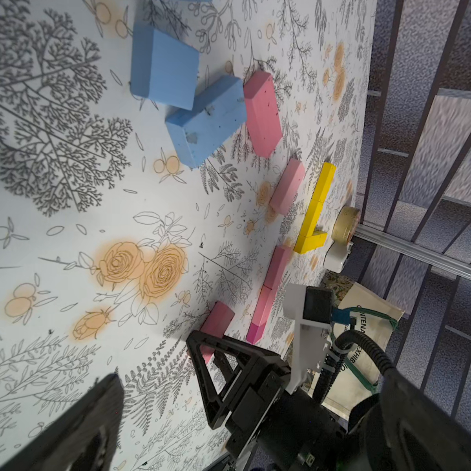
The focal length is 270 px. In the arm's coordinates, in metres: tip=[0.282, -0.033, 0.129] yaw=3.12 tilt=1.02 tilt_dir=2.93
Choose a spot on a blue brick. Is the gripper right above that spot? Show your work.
Blue brick: at (165, 61)
Where the gripper would land: (75, 267)
Offset right in the picture ~ 0.066 m
Offset up in the picture ~ 0.084 m
Picture right, in the arm's axes = (cos(yaw), sin(yaw)) = (cos(3.12), sin(3.12)) = (-1.000, 0.022)
Picture up, in the arm's axes = (-sin(yaw), cos(yaw)) = (-0.022, -1.000)
Move = offset right * picture right + offset up * picture up = 0.066 * (-1.000, 0.022) + 0.084 * (-0.022, -1.000) = (-0.068, -0.083) m
Goal = tip + move = (0.282, -0.033) + (-0.068, -0.083) = (0.214, -0.116) m
Length of the move = sqrt((-0.068)**2 + (-0.083)**2) = 0.107 m
Lined up (within 0.02 m)? 0.107 >= 0.02, so no
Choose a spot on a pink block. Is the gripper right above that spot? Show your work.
Pink block: at (264, 125)
Where the gripper would land: (75, 267)
Offset right in the picture ~ 0.162 m
Offset up in the picture ~ 0.035 m
Picture right, in the arm's axes = (cos(yaw), sin(yaw)) = (cos(3.12), sin(3.12)) = (-1.000, 0.022)
Picture up, in the arm's axes = (-sin(yaw), cos(yaw)) = (-0.022, -1.000)
Move = offset right * picture right + offset up * picture up = 0.162 * (-1.000, 0.022) + 0.035 * (-0.022, -1.000) = (-0.163, -0.031) m
Goal = tip + move = (0.282, -0.033) + (-0.163, -0.031) = (0.119, -0.064) m
Length of the move = sqrt((-0.163)**2 + (-0.031)**2) = 0.166 m
Lined up (within 0.02 m)? 0.166 >= 0.02, so no
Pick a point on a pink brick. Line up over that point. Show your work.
Pink brick: at (280, 257)
Where the gripper would land: (75, 267)
Offset right in the picture ~ 0.228 m
Offset up in the picture ~ -0.154 m, after correcting for the viewing angle (in raw pixels, the point is above the landing spot)
Picture right, in the arm's axes = (cos(yaw), sin(yaw)) = (cos(3.12), sin(3.12)) = (-1.000, 0.022)
Picture up, in the arm's axes = (-sin(yaw), cos(yaw)) = (-0.022, -1.000)
Move = offset right * picture right + offset up * picture up = 0.228 * (-1.000, 0.022) + (-0.154) * (-0.022, -1.000) = (-0.225, 0.159) m
Goal = tip + move = (0.282, -0.033) + (-0.225, 0.159) = (0.057, 0.126) m
Length of the move = sqrt((-0.225)**2 + 0.159**2) = 0.276 m
Lined up before the move (within 0.02 m)? 0.276 >= 0.02, so no
